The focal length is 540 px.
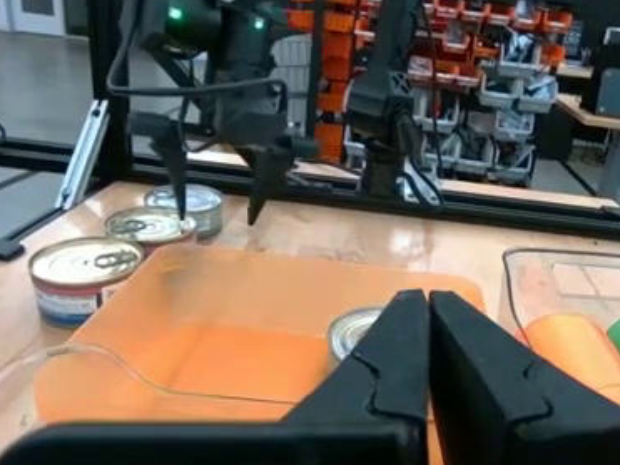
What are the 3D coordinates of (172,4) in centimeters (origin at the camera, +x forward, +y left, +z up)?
(45.0, 11.1, 18.7)

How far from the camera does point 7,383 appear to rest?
14.86 inches

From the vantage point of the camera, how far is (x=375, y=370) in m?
0.071

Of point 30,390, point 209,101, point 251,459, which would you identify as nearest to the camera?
point 251,459

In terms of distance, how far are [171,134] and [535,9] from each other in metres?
1.806

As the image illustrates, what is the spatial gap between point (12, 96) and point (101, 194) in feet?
9.124

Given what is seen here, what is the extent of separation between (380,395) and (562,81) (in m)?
2.583

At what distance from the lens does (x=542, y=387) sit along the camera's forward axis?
64mm

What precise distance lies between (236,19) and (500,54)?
1740 millimetres

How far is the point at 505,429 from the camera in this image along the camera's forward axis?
0.059m

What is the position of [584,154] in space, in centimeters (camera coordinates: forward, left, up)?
(339.5, -181.4, 51.4)

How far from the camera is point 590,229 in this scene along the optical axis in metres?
0.679

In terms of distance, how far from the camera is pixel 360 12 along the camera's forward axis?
6.945 ft

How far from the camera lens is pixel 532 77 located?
1936 mm

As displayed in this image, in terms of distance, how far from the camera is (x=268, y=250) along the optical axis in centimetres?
60.8

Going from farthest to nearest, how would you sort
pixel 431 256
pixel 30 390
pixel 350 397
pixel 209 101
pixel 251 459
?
pixel 431 256 > pixel 209 101 > pixel 30 390 > pixel 350 397 > pixel 251 459

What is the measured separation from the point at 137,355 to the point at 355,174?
1.530 feet

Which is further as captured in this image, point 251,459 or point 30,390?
point 30,390

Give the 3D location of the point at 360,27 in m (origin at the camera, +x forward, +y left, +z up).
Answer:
(2.138, -0.205, 0.822)

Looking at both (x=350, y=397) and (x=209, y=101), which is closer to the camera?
(x=350, y=397)

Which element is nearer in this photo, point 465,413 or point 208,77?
point 465,413

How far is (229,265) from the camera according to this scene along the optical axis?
1.506 feet

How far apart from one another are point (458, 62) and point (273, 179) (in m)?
1.761
